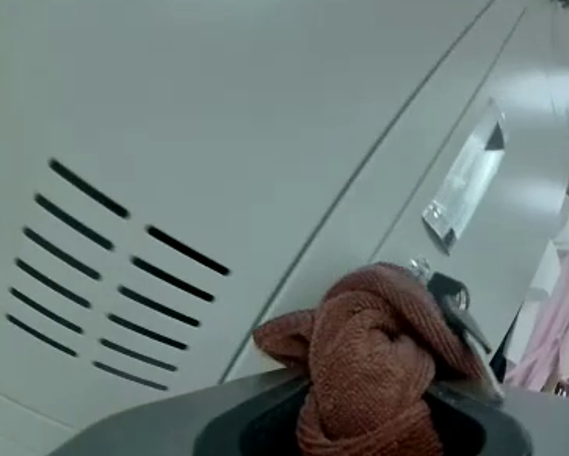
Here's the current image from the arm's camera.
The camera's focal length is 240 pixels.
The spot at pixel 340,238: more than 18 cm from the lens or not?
No

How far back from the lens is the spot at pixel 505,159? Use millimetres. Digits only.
127

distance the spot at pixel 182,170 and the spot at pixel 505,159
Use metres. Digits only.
0.204

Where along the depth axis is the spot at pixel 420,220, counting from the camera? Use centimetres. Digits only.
11.0

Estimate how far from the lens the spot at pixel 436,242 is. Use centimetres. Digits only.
11.7

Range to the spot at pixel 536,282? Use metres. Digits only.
0.452

